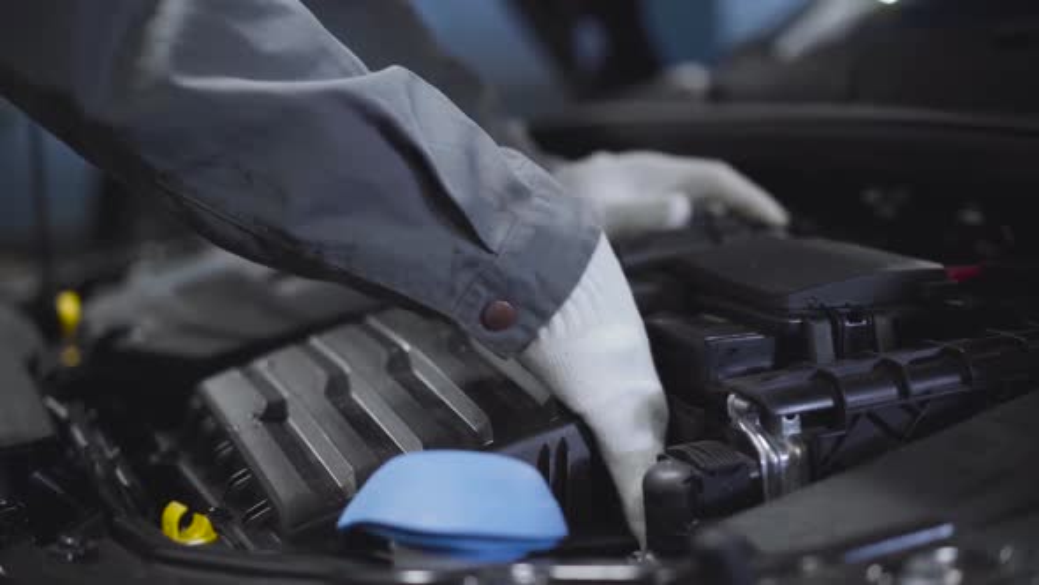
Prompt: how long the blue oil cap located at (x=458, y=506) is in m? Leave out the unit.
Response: 0.104

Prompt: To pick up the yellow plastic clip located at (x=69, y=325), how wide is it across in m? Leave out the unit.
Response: 0.020

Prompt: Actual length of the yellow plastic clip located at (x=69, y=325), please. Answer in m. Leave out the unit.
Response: 0.065

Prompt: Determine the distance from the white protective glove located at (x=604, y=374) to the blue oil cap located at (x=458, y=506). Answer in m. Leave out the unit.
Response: 0.157

